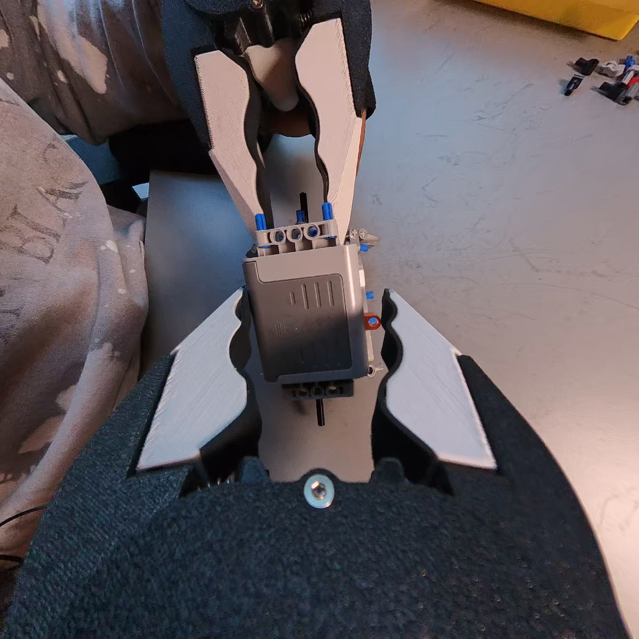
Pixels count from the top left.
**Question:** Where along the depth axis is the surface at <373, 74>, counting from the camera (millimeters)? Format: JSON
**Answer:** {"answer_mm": 265}

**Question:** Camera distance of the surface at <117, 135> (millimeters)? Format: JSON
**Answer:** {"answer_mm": 270}

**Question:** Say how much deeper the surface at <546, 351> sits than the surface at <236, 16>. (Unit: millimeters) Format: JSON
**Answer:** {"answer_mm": 50}

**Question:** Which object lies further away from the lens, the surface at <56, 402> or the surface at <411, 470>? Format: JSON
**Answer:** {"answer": "surface at <56, 402>"}

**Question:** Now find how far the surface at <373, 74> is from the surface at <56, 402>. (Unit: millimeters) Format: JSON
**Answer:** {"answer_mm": 380}

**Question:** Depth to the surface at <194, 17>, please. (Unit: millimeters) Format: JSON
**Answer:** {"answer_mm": 125}

